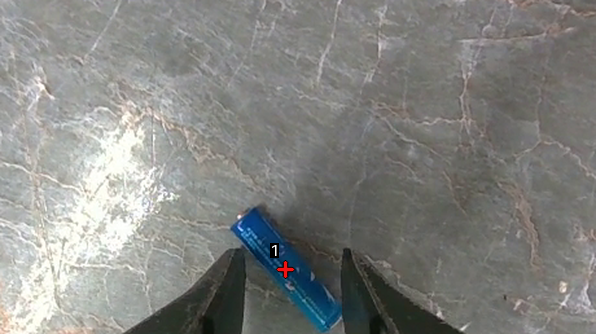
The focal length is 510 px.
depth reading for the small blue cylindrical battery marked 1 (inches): 6
